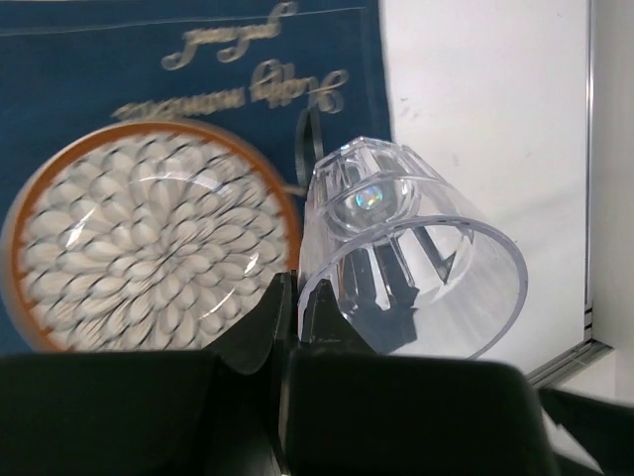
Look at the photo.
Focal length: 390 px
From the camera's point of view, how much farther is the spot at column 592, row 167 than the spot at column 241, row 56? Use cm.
24.0 cm
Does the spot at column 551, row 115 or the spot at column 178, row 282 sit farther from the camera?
the spot at column 551, row 115
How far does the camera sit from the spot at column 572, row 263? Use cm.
57.4 cm
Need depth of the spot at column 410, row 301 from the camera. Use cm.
19.9 cm
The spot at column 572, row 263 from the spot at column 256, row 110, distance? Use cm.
51.6 cm
